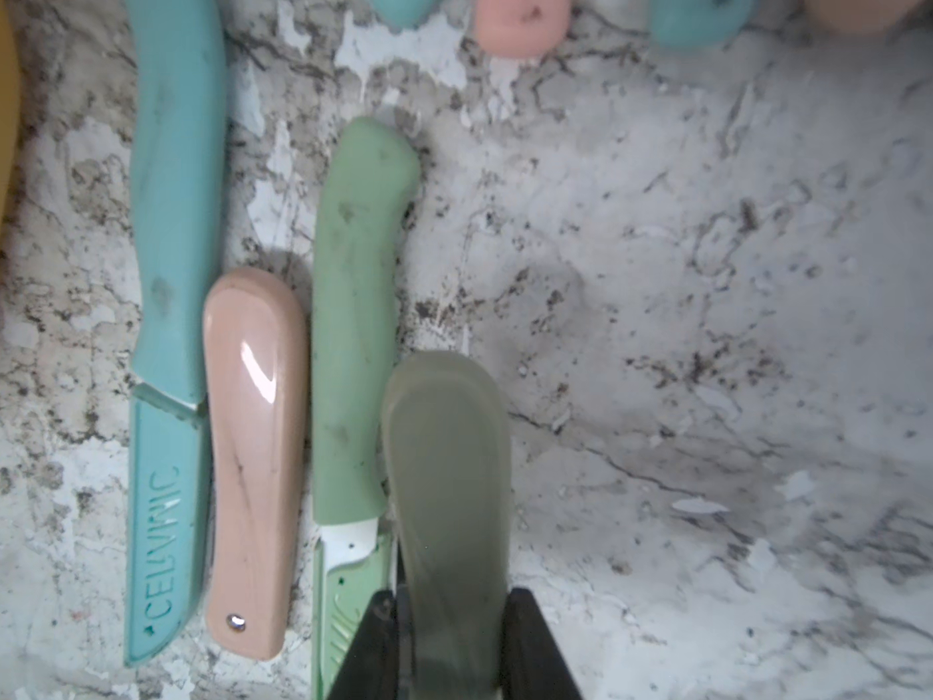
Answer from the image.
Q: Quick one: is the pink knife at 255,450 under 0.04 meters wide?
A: Yes
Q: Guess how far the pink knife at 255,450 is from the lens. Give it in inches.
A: ~4 inches
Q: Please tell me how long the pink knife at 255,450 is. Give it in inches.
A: ~4 inches
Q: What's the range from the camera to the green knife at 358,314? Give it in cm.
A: ~10 centimeters
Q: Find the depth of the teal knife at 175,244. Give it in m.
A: ~0.10 meters
